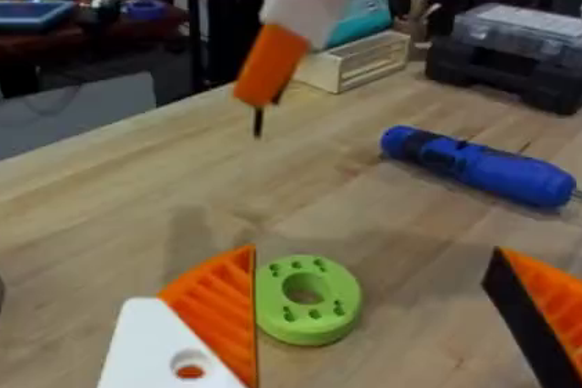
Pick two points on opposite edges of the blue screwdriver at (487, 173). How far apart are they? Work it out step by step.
Physical span ≈ 4.3 cm
Edge pixels: (483, 189), (494, 150)
Span in the image = √((494 − 483)² + (189 − 150)²) = 41 px
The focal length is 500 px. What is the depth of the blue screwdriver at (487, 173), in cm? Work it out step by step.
Depth = focal length × physical span ÷ span in the image = 500 × 4.3 ÷ 41 = 52.4 cm
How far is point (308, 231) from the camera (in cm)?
49.2
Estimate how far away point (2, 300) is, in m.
0.415
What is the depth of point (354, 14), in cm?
80.8
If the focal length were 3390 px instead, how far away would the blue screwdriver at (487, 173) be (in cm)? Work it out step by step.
Depth = focal length × physical span ÷ span in the image = 3390 × 4.3 ÷ 41 = 355.5 cm
